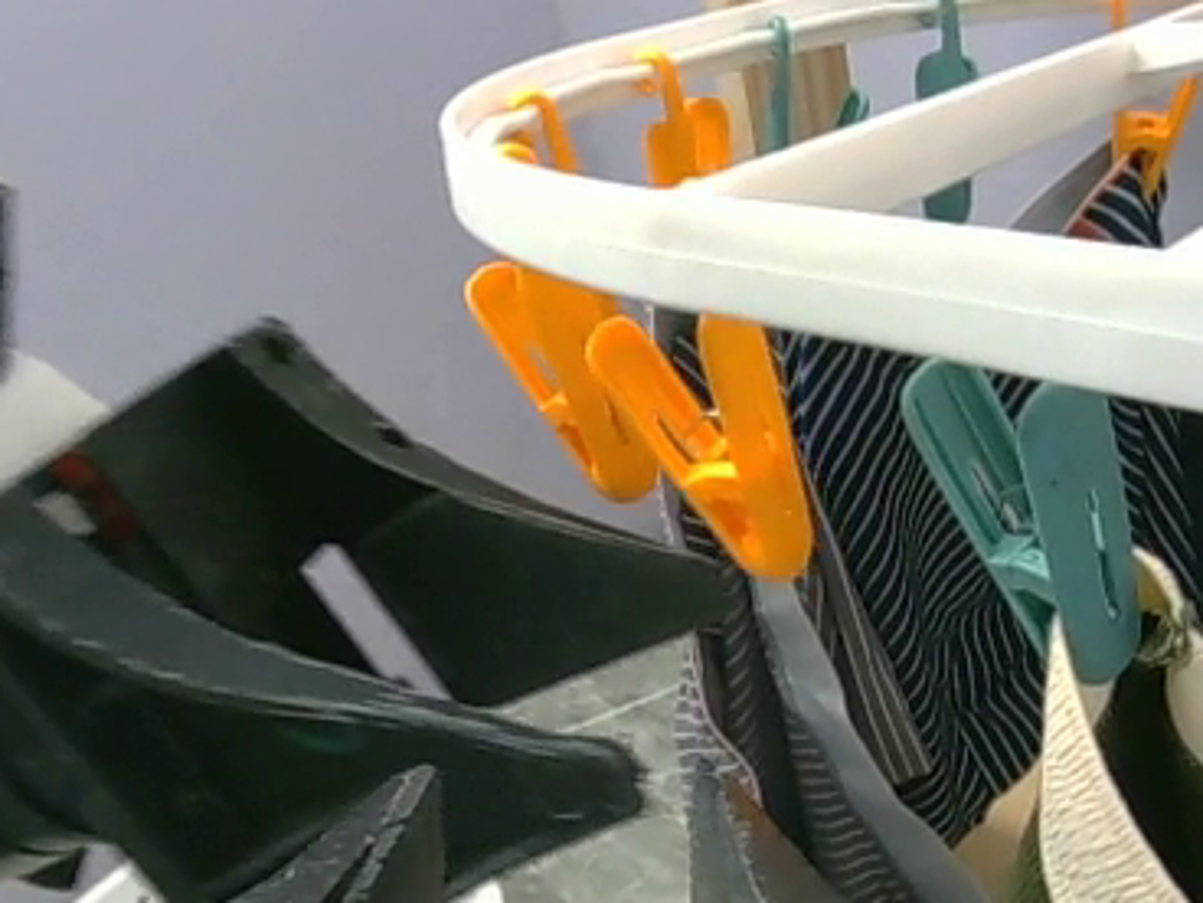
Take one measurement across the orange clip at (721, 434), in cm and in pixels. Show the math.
Actual size ≈ 2.6 cm
Opposite edges: (665, 473), (781, 393)
Size in the image = √((781 - 665)² + (473 - 393)²) = 141 px
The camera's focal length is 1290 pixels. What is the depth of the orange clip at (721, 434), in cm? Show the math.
Depth = focal length × actual size / size in the image = 1290 × 2.6 / 141 = 23.8 cm
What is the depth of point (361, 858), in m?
0.112
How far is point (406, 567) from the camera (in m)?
0.285
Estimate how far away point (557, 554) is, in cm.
27.1
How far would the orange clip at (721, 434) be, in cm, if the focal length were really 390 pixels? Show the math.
Depth = focal length × actual size / size in the image = 390 × 2.6 / 141 = 7.2 cm
